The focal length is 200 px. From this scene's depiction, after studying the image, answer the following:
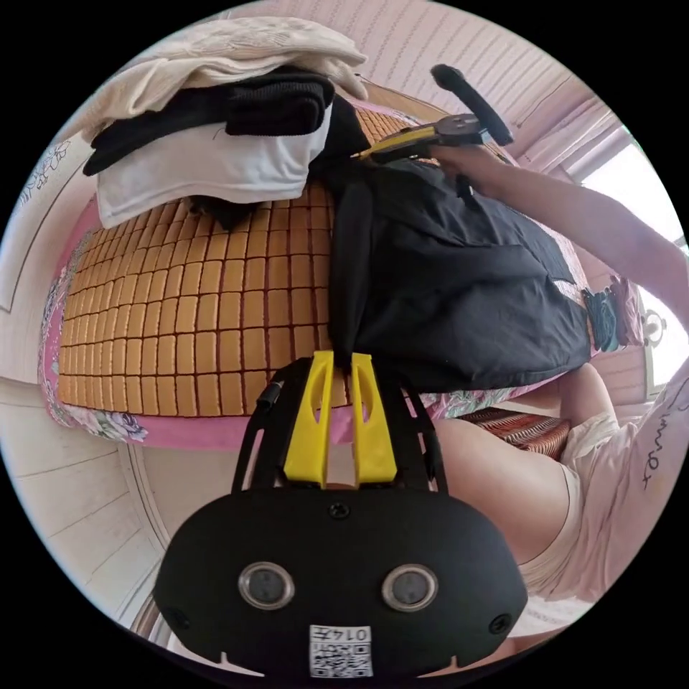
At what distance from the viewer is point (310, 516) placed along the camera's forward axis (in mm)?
44

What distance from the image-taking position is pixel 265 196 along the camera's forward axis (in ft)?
0.494

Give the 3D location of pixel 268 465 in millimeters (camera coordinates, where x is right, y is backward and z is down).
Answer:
(-27, -61, 40)

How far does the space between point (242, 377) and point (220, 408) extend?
0.121 feet

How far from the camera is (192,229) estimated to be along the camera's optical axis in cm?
17.8

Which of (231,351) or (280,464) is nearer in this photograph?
(280,464)

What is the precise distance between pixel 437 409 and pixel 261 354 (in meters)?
0.208

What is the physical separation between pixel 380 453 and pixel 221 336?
175 millimetres

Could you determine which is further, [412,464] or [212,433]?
[212,433]

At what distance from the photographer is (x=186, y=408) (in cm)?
15.2

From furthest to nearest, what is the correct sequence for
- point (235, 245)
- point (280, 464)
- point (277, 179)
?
1. point (235, 245)
2. point (277, 179)
3. point (280, 464)

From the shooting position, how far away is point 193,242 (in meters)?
0.176

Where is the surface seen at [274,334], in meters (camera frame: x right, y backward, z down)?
(-0.068, -0.184, -0.017)

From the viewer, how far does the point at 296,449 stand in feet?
0.222

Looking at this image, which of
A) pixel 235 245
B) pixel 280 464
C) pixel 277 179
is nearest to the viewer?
pixel 280 464

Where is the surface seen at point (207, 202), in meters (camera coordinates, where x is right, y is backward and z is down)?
(-0.151, -0.151, -0.163)

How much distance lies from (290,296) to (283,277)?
0.024 meters

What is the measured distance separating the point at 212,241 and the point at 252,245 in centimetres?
5.1

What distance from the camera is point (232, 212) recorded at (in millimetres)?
173

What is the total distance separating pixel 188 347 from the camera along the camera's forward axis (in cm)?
16.1

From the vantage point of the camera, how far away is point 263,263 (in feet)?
0.635

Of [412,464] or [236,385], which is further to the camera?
[236,385]
